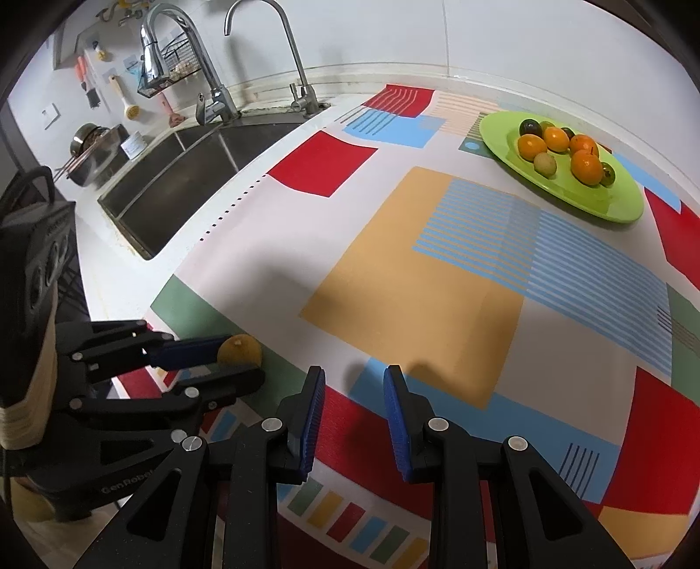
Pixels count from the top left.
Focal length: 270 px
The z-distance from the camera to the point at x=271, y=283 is 19.1 centimetres.
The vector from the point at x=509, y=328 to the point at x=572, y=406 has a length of 6.6 centimetres.
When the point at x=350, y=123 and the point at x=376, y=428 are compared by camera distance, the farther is the point at x=350, y=123.
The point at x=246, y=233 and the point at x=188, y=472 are 20.9 centimetres apart.
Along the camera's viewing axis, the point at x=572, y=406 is 11.1 centimetres out.
